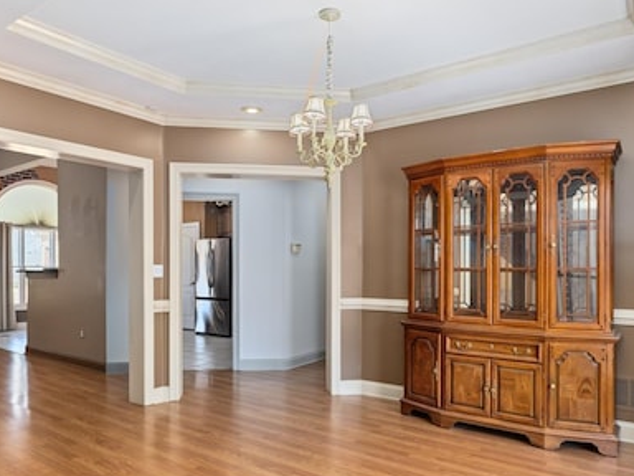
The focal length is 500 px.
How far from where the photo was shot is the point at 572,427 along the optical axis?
3494mm

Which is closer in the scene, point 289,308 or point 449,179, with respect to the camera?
point 449,179

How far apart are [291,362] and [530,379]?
337 cm

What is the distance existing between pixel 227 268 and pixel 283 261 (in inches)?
118

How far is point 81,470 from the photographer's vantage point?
3.07m

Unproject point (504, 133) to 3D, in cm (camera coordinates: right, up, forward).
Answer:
(157, 87, 433)

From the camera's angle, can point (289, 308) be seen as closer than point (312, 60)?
No

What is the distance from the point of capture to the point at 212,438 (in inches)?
144

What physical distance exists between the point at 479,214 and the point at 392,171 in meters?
1.20

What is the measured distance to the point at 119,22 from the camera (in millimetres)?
3192

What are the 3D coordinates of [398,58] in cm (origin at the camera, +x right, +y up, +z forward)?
(59, 130, 378)

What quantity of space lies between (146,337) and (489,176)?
10.8 ft

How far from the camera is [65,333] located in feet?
21.6

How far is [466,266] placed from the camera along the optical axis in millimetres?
4065

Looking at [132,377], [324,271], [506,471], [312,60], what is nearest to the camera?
[506,471]

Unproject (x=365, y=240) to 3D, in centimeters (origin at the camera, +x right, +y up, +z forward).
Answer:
(49, -4, 509)

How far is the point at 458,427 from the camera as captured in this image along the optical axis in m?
3.98

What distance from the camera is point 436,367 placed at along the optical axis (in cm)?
405

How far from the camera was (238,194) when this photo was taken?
20.8 ft

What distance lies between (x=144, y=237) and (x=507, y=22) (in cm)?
338

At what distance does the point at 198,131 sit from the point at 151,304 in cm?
172

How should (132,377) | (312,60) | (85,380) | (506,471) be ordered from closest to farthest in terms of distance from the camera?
(506,471) < (312,60) < (132,377) < (85,380)

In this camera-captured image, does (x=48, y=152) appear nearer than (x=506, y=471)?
No
